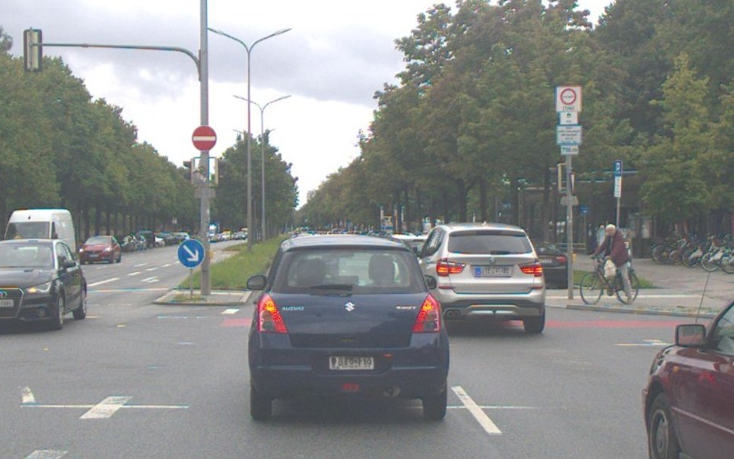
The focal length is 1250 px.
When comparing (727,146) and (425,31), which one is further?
(425,31)

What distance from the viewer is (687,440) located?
746 cm

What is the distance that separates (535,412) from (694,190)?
42468 mm

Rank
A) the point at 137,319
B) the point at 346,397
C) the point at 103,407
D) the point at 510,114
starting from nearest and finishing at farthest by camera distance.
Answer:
the point at 346,397 → the point at 103,407 → the point at 137,319 → the point at 510,114

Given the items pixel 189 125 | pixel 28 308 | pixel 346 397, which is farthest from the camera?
pixel 189 125

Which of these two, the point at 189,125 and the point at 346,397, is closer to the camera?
the point at 346,397

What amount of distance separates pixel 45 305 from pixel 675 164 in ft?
117

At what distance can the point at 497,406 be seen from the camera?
447 inches

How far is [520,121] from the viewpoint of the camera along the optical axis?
43719 millimetres

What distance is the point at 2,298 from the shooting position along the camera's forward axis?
62.5 feet

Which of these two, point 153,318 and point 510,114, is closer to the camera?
point 153,318

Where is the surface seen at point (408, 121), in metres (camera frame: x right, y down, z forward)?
(2.18, -5.47, 66.30)

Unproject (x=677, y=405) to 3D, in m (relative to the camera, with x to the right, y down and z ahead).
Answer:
(1.86, 1.01, 7.59)

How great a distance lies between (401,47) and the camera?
66.0 metres

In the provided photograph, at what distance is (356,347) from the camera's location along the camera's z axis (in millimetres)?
9704

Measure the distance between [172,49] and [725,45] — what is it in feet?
129

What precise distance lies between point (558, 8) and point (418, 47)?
76.5 ft

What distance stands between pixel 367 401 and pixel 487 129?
32708mm

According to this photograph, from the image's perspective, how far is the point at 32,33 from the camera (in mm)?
29617

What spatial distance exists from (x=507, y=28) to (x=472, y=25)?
433 centimetres

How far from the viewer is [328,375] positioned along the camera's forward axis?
382 inches

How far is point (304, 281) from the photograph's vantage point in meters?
10.9

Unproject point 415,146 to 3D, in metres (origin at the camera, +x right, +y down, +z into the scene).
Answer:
(2.44, -4.02, 63.43)
